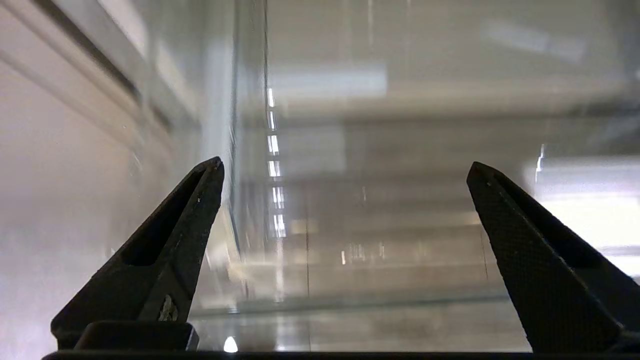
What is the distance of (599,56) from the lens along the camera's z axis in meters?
0.306

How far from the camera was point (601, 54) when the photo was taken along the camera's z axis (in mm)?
305

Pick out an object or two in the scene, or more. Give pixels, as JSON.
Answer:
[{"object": "clear fridge drawer", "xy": [320, 209]}]

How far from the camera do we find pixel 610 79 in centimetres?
31.3

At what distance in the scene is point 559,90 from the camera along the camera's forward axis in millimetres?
315

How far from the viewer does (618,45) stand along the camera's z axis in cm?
30.3

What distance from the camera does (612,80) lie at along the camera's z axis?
314mm
